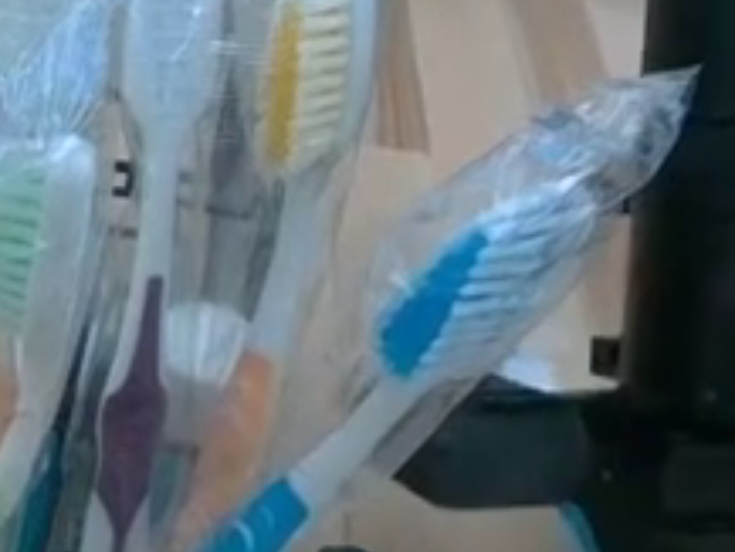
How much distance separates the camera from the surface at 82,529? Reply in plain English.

From where the picture was taken, the surface at 82,529 is about 18.2 cm away.

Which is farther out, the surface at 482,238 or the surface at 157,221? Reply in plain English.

Depth comparison of the surface at 482,238 and the surface at 157,221: the farther is the surface at 157,221.

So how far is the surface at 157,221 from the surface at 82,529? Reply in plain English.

In the real scene, the surface at 157,221 and the surface at 82,529 are separated by 5.7 cm, point to point.

